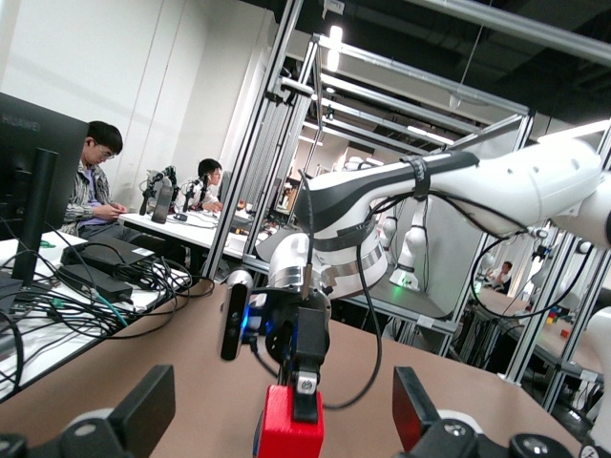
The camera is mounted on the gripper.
| farther item, the spot at (264,150) vs the red block at (287,429) | spot at (264,150) |
| viewer distance to the spot at (418,351) (mm) | 1378 |
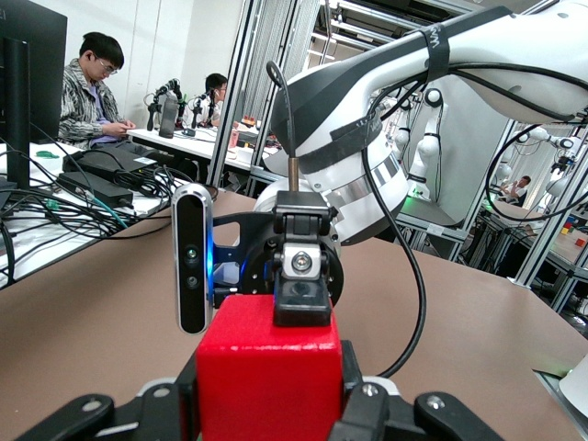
| farther item, the small matte red cube at (269,372) vs the spot at (381,57) | spot at (381,57) |
| viewer distance to the spot at (8,326) (mm) | 461 |
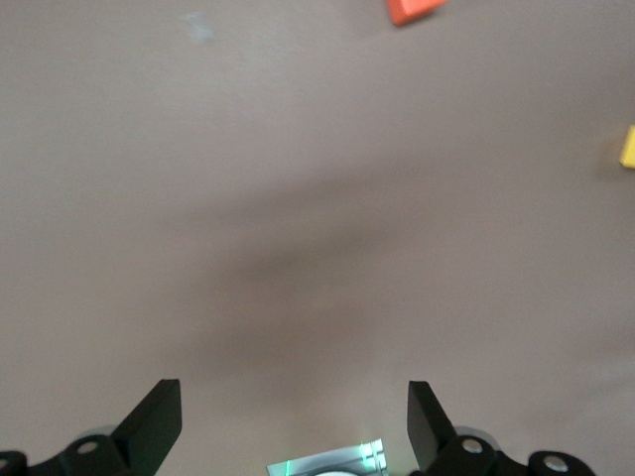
| farther item, the spot at (527,340) vs the spot at (178,95) | spot at (527,340) |
| viewer distance to the spot at (90,323) (mm) | 521 |
